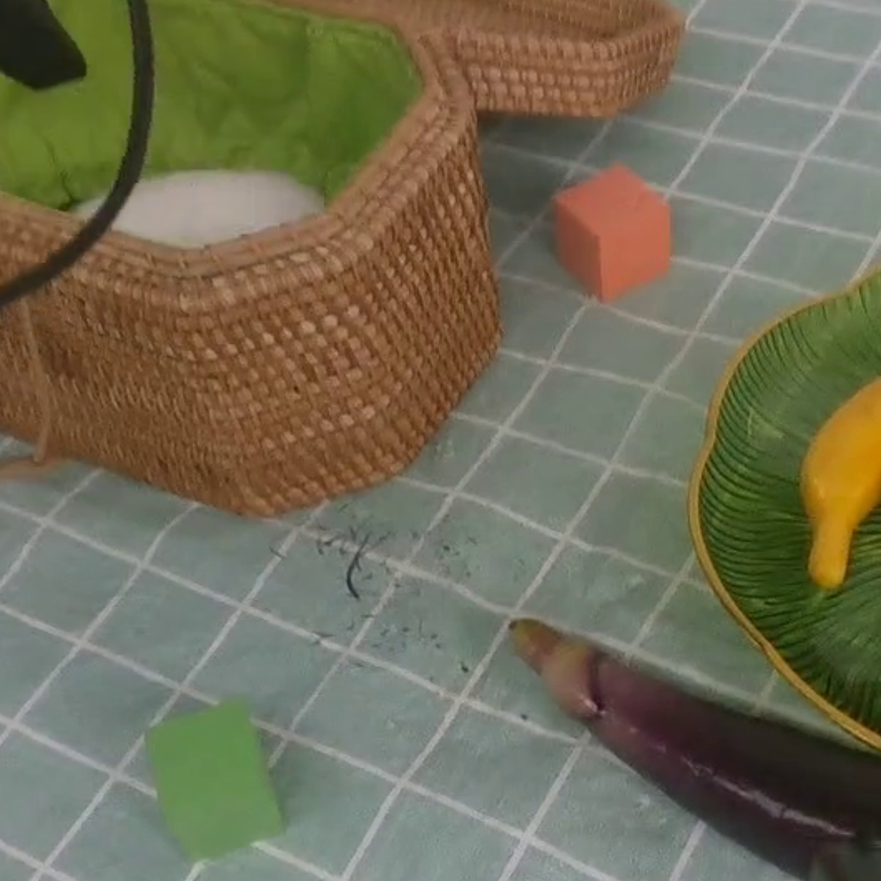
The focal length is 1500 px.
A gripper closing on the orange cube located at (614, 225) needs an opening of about 50 mm.
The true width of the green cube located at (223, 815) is 36 mm.
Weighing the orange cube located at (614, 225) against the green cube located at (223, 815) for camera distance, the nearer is the green cube.
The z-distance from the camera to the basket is 528 mm.
